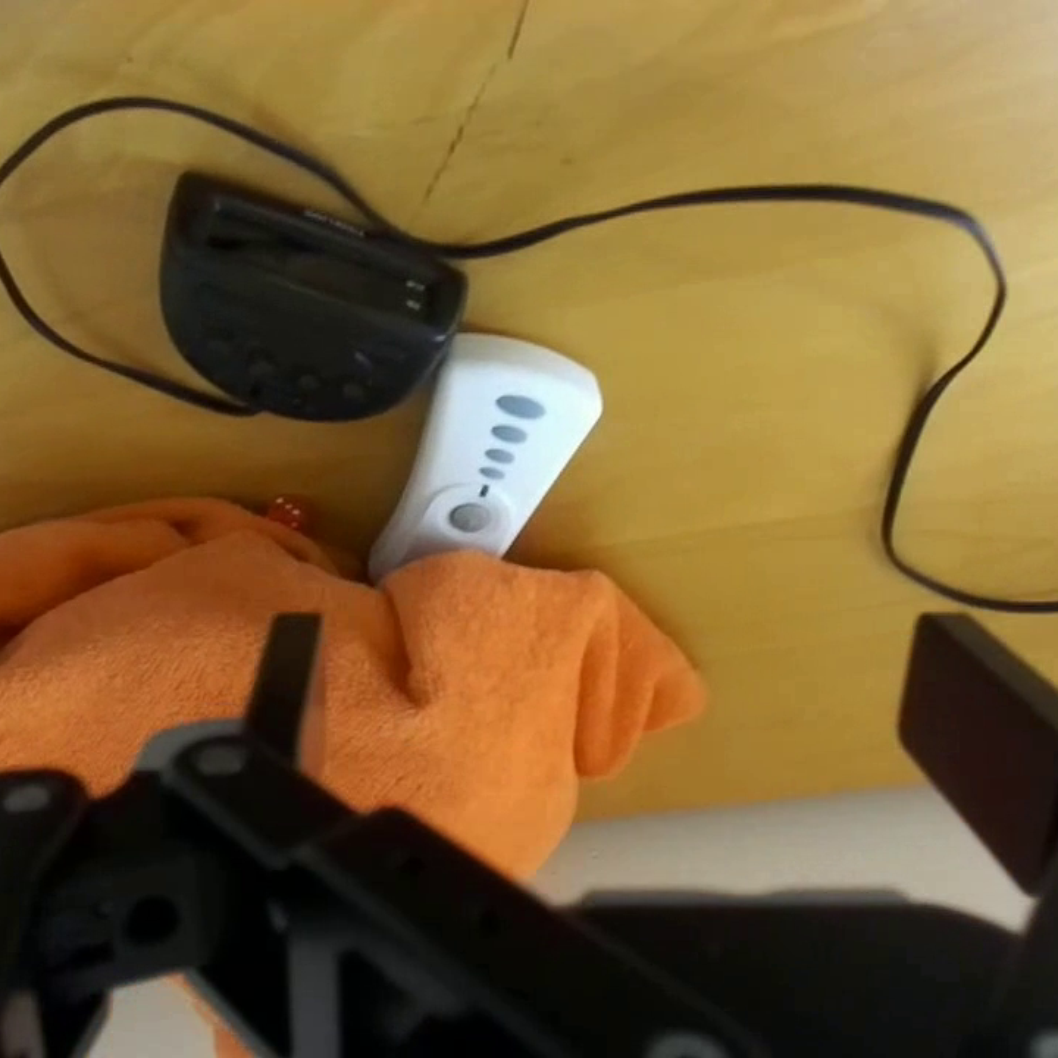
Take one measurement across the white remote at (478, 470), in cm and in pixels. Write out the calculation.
Actual span ≈ 5.0 cm
Edge pixels: (419, 448), (544, 496)
Span in the image = sqrt((544 - 419)^2 + (496 - 448)^2) = 134 px
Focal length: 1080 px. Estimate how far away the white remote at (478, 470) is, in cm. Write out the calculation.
Depth = focal length * actual span / span in the image = 1080 * 5.0 / 134 = 40.3 cm
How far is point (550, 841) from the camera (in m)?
0.43
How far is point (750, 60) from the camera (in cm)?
32.5
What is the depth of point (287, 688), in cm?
13.2
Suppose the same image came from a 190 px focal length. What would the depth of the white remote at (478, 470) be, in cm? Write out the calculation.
Depth = focal length * actual span / span in the image = 190 * 5.0 / 134 = 7.1 cm
